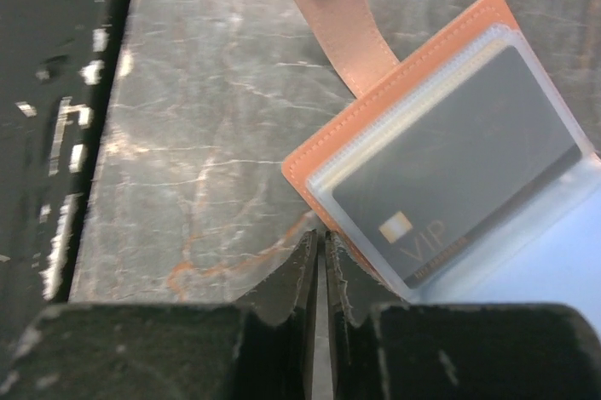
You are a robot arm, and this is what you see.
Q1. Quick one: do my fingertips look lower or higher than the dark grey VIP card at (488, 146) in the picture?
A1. lower

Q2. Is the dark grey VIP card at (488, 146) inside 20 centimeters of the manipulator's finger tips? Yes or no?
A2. yes

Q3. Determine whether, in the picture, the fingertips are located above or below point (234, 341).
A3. above

